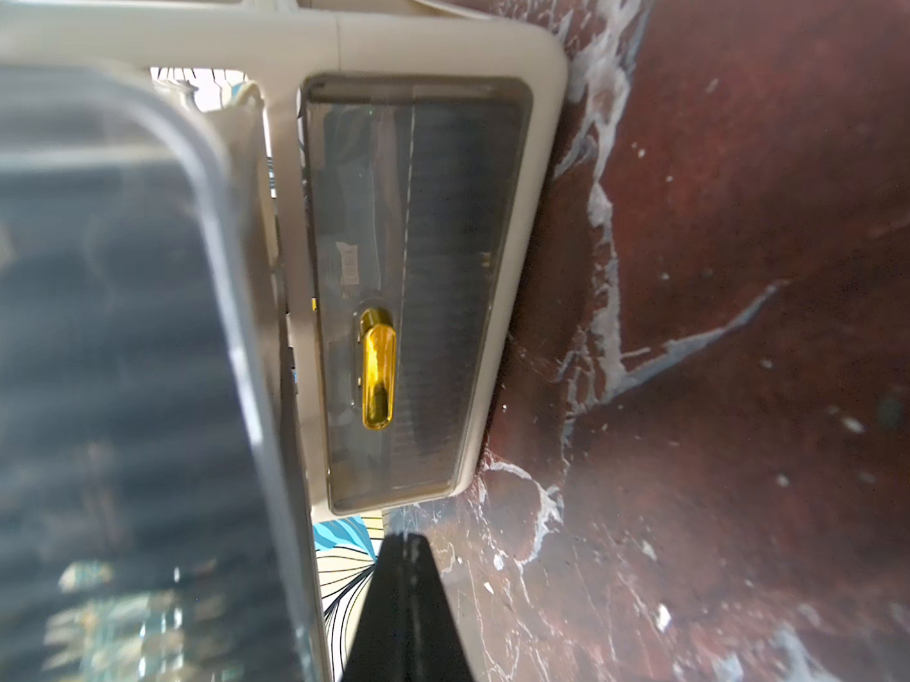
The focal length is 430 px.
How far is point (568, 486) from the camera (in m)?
0.151
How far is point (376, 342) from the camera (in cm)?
15.3
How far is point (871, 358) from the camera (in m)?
0.066
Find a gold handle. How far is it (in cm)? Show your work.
Pixel: (378, 367)
Edges: (378, 308), (378, 430)
Size in pixels = 430 − 308 = 122 px
Physical size ≈ 4.8 cm
Depth = focal length × physical size / size in pixels = 430 × 4.8 / 122 = 16.9 cm
